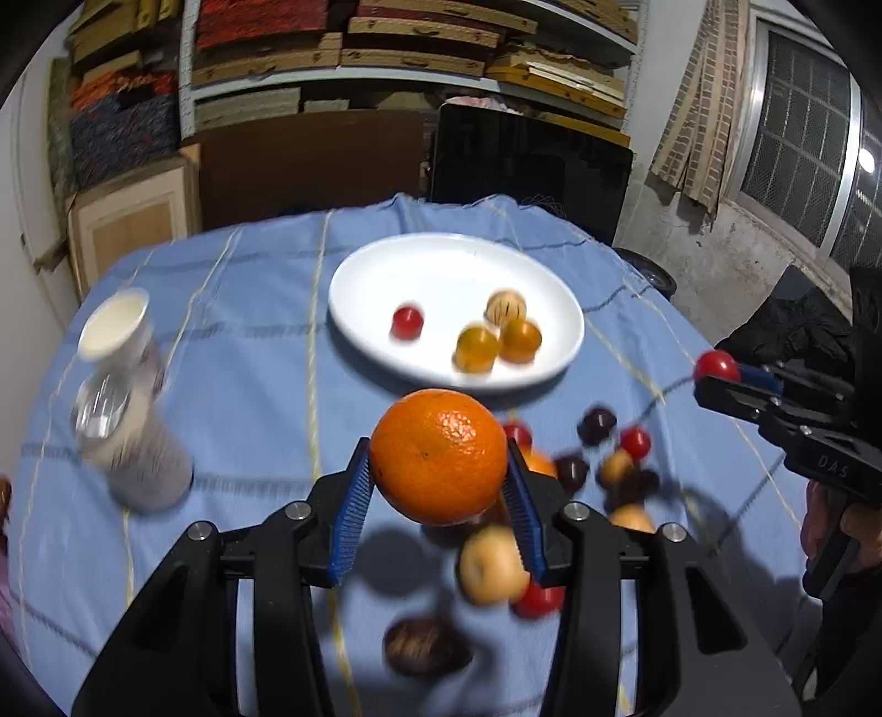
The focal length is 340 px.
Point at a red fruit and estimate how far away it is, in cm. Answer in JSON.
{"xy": [407, 322], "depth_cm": 29.4}
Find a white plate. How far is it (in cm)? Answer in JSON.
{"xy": [386, 276], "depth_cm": 36.8}
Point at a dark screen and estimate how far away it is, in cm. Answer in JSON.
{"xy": [530, 166], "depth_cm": 114.8}
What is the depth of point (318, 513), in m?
0.08
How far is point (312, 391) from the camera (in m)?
0.26
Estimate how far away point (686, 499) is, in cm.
22.0
